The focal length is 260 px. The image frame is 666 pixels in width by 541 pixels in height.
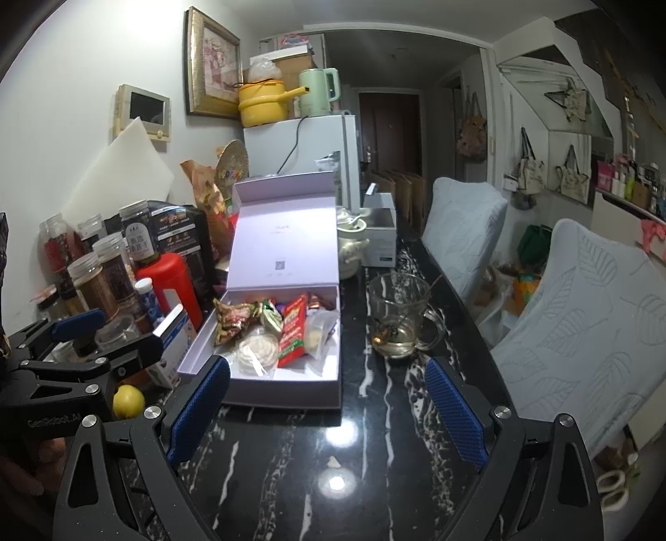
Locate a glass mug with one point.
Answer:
[395, 316]

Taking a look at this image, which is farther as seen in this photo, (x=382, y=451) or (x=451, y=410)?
(x=382, y=451)

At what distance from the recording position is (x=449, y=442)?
0.237 metres

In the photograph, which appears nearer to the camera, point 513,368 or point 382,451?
point 382,451

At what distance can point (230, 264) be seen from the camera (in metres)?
0.501

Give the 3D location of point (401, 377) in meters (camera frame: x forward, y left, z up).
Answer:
(0.339, -0.105, -0.133)

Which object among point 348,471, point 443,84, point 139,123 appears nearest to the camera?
point 348,471

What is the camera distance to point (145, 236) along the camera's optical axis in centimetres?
36.1

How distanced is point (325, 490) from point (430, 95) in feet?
13.181

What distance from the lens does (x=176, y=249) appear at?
1.535 feet

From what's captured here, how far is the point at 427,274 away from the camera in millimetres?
595

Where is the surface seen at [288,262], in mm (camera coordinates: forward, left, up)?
(487, 75, 41)

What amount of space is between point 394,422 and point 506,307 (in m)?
1.455

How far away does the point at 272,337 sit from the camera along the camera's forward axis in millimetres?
414

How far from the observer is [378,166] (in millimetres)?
3568

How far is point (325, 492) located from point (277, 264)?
0.394 meters

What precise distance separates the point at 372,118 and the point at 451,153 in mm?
1336

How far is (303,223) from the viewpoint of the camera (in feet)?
1.700
